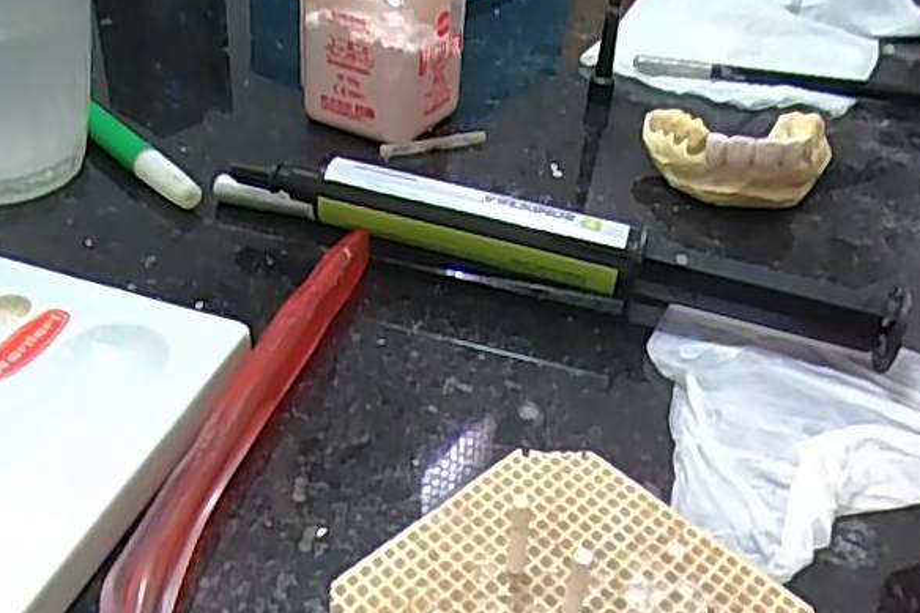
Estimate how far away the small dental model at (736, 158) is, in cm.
28.4
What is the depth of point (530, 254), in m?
0.23
